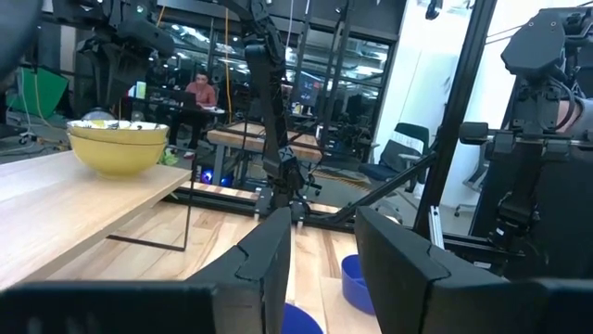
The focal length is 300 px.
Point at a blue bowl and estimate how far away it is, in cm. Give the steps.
Pixel: (355, 291)
Opposite edges: (345, 257), (360, 310)
Span in pixels = √((360 - 345)² + (310 - 257)²) = 55 px
Physical span ≈ 9.4 cm
Distance from the camera = focal length × physical span / span in pixels = 300 × 9.4 / 55 = 51.3 cm
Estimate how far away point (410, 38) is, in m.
3.947
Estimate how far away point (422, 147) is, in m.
3.629
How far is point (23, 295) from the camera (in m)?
0.035
